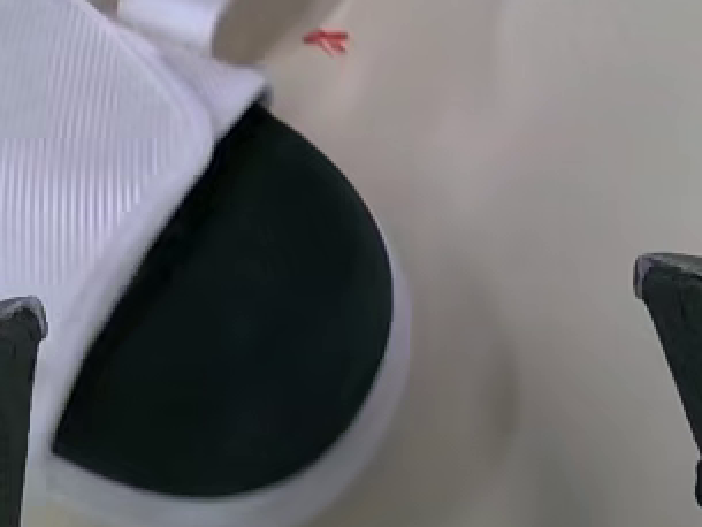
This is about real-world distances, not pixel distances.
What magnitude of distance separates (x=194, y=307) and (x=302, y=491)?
4.0cm

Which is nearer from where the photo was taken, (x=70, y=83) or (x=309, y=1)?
(x=70, y=83)

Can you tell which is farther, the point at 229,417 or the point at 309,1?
the point at 309,1

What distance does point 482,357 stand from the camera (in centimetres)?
18.4

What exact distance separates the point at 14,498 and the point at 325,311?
87 mm

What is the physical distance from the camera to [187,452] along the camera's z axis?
15.5 centimetres

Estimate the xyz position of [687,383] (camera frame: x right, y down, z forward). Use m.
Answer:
(0.034, 0.012, 0.095)

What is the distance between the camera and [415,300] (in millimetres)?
193

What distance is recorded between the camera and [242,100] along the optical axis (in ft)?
0.600

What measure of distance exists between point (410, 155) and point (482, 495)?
0.286ft

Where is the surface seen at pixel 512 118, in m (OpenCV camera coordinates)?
(0.039, -0.036, 0.226)

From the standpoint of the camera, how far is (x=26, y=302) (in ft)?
0.333

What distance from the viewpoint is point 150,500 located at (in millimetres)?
155

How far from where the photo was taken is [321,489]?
0.161m

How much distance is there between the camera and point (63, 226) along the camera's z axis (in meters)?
0.157

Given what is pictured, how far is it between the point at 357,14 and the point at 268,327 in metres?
0.121

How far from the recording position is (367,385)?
0.163 meters

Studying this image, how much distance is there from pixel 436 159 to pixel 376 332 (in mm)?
64

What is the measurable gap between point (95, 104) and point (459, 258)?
3.28 inches

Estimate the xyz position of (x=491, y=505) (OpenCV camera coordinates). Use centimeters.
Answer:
(2.5, 4.3, 16.5)

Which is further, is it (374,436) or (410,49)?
(410,49)
